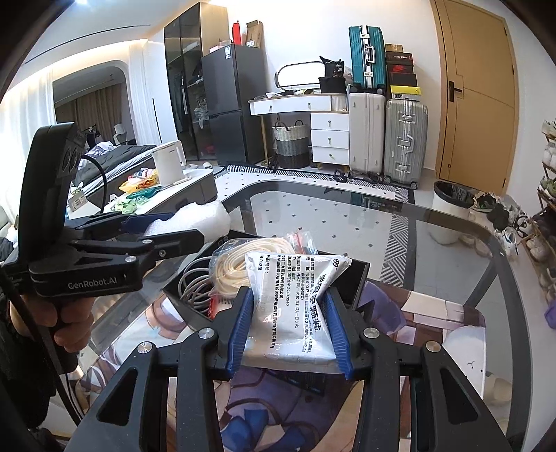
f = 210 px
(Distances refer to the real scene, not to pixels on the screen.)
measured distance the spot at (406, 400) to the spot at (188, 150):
327.0 cm.
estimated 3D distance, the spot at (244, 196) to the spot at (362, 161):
143.9 cm.
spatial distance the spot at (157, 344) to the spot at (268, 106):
206.8 cm.
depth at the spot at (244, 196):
56.0 cm.
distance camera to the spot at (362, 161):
165.7 cm.
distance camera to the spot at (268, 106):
172.6 cm.
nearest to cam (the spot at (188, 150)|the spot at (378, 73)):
The spot at (378, 73).
